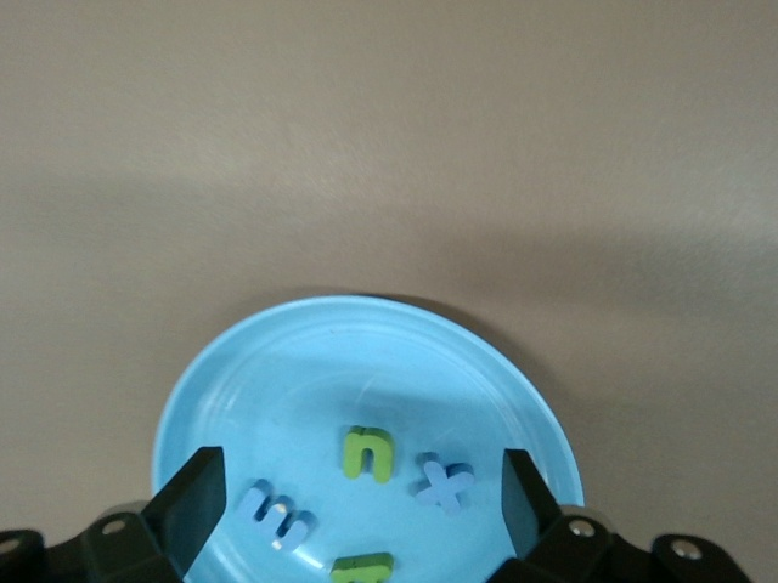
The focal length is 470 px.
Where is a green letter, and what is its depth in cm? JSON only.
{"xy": [362, 437], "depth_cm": 22.2}
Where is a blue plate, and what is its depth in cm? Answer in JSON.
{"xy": [311, 369], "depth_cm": 22.8}
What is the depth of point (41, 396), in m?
0.262
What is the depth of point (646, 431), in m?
0.214
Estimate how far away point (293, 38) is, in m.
0.210
